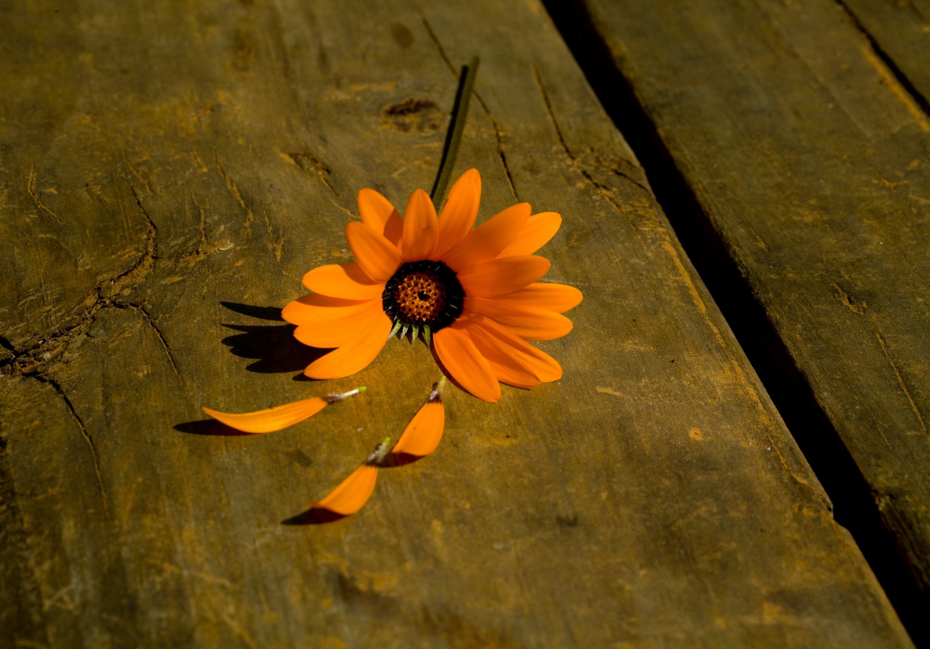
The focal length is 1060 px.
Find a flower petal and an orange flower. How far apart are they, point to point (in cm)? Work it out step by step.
Flower petal: at (271, 415), depth: about 24.1 cm
Orange flower: at (441, 290), depth: about 25.4 cm
Difference in the image plane: about 4.8 cm
Depth difference = 25.4 - 24.1 = 1.3 cm
Total distance = sqrt(difference in the image plane^2 + depth difference^2) = sqrt(4.8^2 + 1.3^2) = 5.0 cm
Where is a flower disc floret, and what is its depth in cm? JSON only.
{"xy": [423, 295], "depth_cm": 25.4}
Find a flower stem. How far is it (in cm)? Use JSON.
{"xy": [454, 129], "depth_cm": 32.2}
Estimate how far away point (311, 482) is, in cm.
23.4
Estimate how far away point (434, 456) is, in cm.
24.0
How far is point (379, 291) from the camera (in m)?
0.246
